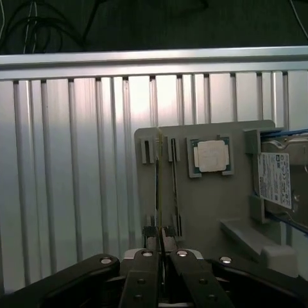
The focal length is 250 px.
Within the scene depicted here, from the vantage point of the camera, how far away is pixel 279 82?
14.95 inches

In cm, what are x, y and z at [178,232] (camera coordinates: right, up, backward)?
(3.3, -10.9, -34.9)

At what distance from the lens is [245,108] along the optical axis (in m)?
0.377

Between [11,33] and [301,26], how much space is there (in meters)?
1.403

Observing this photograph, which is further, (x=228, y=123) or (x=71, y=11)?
(x=71, y=11)

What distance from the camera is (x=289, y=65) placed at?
37.9cm

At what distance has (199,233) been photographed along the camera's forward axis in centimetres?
36.6

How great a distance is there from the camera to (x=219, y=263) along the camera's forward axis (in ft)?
0.329

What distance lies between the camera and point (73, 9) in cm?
118.4

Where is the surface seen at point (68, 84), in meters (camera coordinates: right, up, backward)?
(-0.126, 0.102, -0.367)

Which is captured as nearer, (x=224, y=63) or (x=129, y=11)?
(x=224, y=63)

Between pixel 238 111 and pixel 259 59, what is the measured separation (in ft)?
0.275

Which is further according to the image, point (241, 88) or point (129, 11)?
point (129, 11)

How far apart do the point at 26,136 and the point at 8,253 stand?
17.5 cm

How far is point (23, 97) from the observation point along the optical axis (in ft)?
1.190

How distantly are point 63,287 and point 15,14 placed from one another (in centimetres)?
145.9

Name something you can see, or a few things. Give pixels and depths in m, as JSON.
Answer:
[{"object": "hard drive", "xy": [295, 186], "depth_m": 0.265}]

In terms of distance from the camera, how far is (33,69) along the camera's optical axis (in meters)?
0.362
